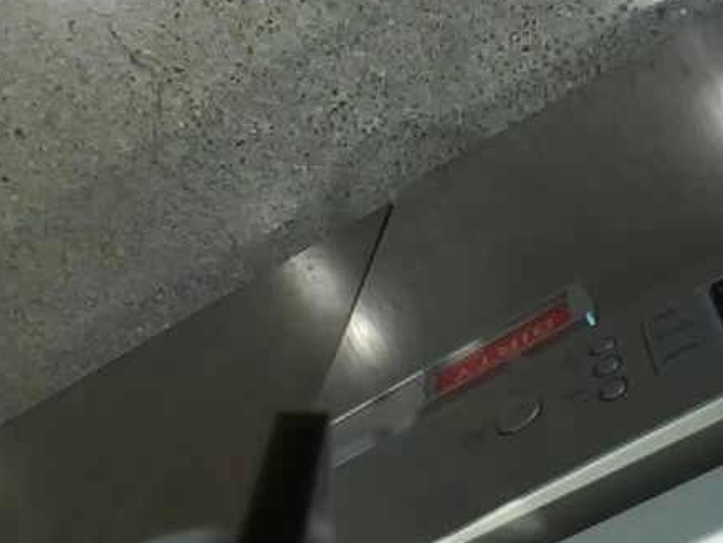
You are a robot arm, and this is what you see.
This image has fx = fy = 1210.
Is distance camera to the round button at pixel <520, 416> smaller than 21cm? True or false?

False

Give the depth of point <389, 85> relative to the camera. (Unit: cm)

121.4cm

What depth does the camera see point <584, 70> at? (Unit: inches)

46.6in

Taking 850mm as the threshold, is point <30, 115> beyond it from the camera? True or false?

True

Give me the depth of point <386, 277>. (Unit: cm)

89.4cm

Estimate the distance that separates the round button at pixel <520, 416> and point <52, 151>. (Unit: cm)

90.4cm

